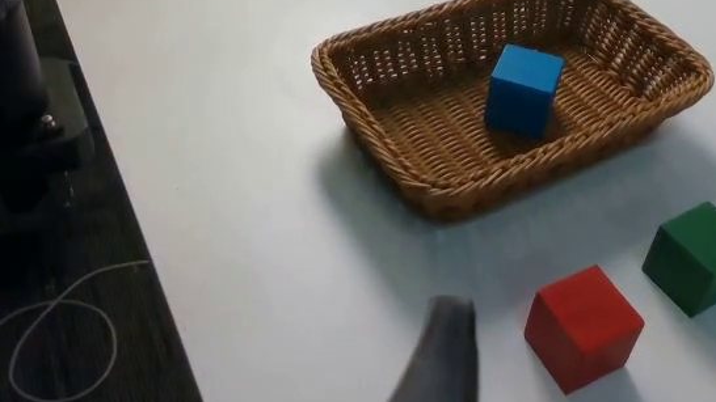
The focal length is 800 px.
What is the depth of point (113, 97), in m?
0.665
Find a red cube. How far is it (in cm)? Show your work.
Position in the image: (584, 325)
Edge pixels: (551, 284), (614, 371)
Apparent span = sqrt((614 - 551)^2 + (371 - 284)^2) = 107 px
Actual span ≈ 7.0 cm
Distance = focal length * actual span / apparent span = 800 * 7.0 / 107 = 52.3 cm
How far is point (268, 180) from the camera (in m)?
0.613
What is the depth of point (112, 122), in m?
0.644
